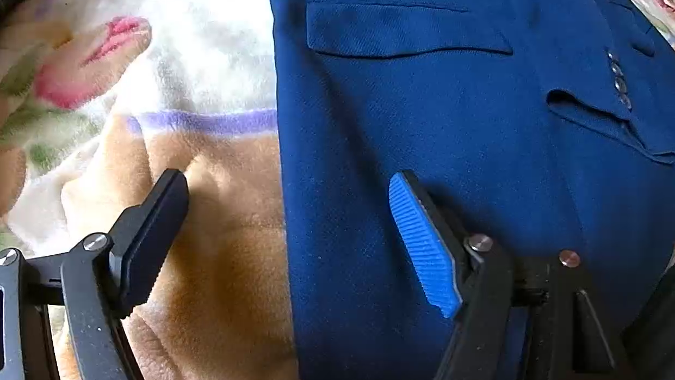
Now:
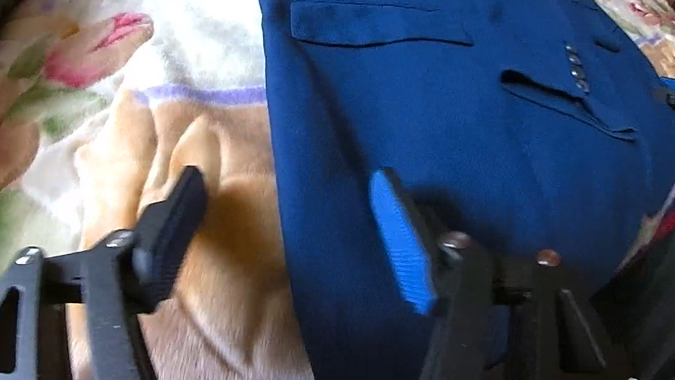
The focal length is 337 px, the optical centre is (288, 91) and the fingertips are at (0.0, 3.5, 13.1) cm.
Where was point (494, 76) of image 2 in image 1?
[538, 93]
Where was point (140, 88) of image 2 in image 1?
[133, 113]
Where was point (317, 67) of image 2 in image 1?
[336, 84]
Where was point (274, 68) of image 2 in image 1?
[287, 86]
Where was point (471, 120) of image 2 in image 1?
[509, 141]
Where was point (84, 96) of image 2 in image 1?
[74, 120]
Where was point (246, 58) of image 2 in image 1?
[255, 72]
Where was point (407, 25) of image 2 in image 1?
[438, 30]
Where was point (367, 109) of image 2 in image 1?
[394, 135]
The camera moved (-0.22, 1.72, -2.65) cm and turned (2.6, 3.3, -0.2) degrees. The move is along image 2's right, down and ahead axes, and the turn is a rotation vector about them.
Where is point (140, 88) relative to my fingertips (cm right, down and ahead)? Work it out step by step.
In image 1: (133, 113)
Lens distortion: small
Corrected for the turn = (133, 113) rotated by (-2.6, -3.3, 0.2) degrees = (108, 129)
Parallax in y = 129 − 88 = 41 px
Pixels from centre = 129 − 91 = 38 px
Depth = (focal length × move down − pixels from centre × move ahead) / parallax = (337 × 1.72 − 38 × (-2.65)) / 41 = (579.64 − (-100.7)) / 41 = 680.34 / 41 = 16.6 cm
Right of the camera ≈ -7.8 cm
Down from the camera ≈ -0.2 cm
Offset = (right, down, depth) − fingertips = (-7.8, -0.2, 16.6) − (0.0, 3.5, 13.1) = (-7.8, -3.7, 3.5) cm
Would the fingertips close on that exact spot? no
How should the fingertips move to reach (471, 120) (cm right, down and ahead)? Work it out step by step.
In image 1: (509, 141)
Lens distortion: too large to triangulate
Depth by eye ≈ 14.9 cm
Right of the camera ≈ 9.1 cm
Down from the camera ≈ 1.4 cm
Offset = (right, down, depth) − fingertips = (9.1, 1.4, 14.9) − (0.0, 3.5, 13.1) = (9.1, -2.1, 1.8) cm
Would the fingertips close on that exact spot? no
